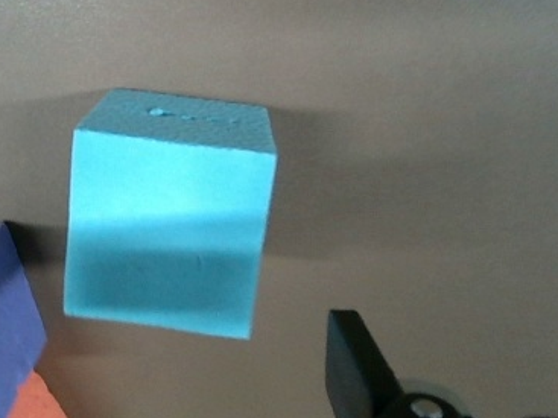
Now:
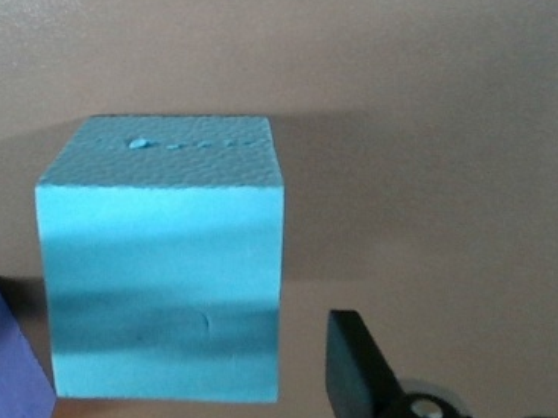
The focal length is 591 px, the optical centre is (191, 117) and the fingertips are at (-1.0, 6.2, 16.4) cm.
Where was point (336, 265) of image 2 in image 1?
[309, 244]
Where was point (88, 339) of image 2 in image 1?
[98, 265]
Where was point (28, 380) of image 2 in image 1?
[26, 317]
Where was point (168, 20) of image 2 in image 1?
[192, 14]
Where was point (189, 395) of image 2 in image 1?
[174, 325]
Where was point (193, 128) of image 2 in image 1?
[203, 107]
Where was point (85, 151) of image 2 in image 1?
[113, 111]
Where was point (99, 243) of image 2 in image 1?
[120, 184]
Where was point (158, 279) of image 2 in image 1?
[164, 220]
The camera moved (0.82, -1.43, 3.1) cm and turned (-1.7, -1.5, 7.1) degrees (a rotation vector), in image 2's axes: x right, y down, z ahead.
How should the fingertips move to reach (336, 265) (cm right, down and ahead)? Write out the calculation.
Match in image 1: (309, 244)
Lens distortion: small
Without the rotation = (309, 244) rotated by (1.7, 1.5, -7.1) degrees = (338, 210)
Parallax in y = 210 − 265 = -55 px
Pixels from centre = 210 − 117 = 93 px
Depth = (focal length × move down − pixels from centre × move ahead) ÷ parallax = (591 × (-1.43) − 93 × 3.1) ÷ (-55) = (-845.13 − 288.3) ÷ (-55) = -1133.43 ÷ (-55) = 20.6 cm
Right of the camera = (x − centre x) × depth ÷ focal length = (336 − 191) × 20.6 ÷ 591 = 5.1 cm
Down from the camera = (y − centre y) × depth ÷ focal length = (265 − 117) × 20.6 ÷ 591 = 5.2 cm
From the fingertips = (right, down, depth) − fingertips = (5.1, 5.2, 20.6) − (-1.0, 6.2, 16.4) = (6.1, -1.0, 4.2) cm
Would closing now pinch that exact spot? no
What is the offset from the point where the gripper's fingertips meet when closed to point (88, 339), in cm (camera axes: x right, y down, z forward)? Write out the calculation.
Match in image 1: (98, 265)
Lens distortion: small
Without the rotation = (98, 265) rotated by (1.7, 1.5, -7.1) degrees = (132, 255)
Parallax in y = 255 − 339 = -84 px
Pixels from centre = 255 − 117 = 138 px
Depth = (focal length × move down − pixels from centre × move ahead) ÷ parallax = (591 × (-1.43) − 138 × 3.1) ÷ (-84) = (-845.13 − 427.8) ÷ (-84) = -1272.93 ÷ (-84) = 15.2 cm
Right of the camera = (x − centre x) × depth ÷ focal length = (88 − 191) × 15.2 ÷ 591 = -2.6 cm
Down from the camera = (y − centre y) × depth ÷ focal length = (339 − 117) × 15.2 ÷ 591 = 5.7 cm
From the fingertips = (right, down, depth) − fingertips = (-2.6, 5.7, 15.2) − (-1.0, 6.2, 16.4) = (-1.6, -0.5, -1.2) cm
Would closing now pinch that exact spot? yes
